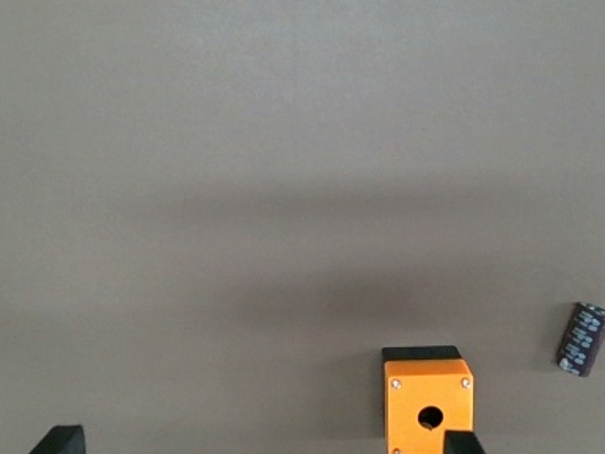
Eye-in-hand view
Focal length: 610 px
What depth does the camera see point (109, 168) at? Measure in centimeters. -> ~54.3 cm
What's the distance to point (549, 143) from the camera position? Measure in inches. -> ~20.7 in
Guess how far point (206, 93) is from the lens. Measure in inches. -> ~20.7 in
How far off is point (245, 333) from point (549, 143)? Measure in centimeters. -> ~32.2 cm
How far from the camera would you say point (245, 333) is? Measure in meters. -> ~0.572 m
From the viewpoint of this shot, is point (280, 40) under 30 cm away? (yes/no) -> no
